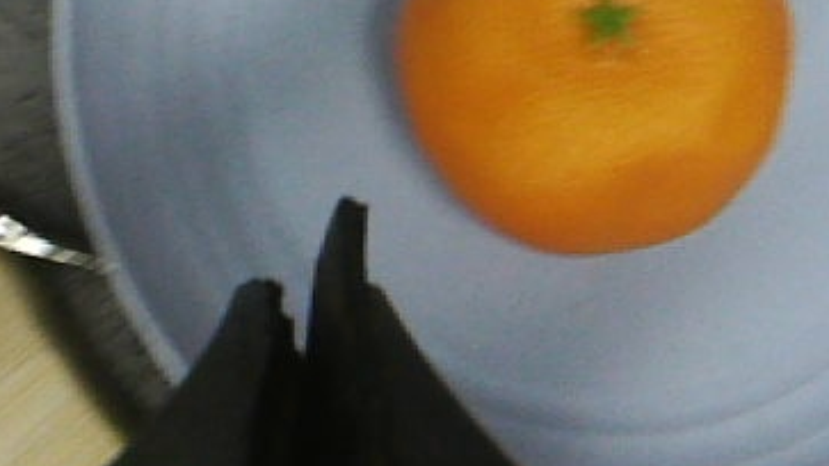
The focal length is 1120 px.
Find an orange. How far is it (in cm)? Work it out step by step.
Pixel: (597, 30)
Endpoints: (398, 63), (789, 63)
Apparent size = 789 - 398 = 391 px
Actual size ~ 6.8 cm
Distance from the camera = focal length * actual size / apparent size = 1120 * 6.8 / 391 = 19.5 cm
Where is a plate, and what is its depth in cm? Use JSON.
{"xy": [789, 400], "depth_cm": 23.1}
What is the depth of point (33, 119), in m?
0.252
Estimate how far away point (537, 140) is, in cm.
19.3
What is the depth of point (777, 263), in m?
0.240
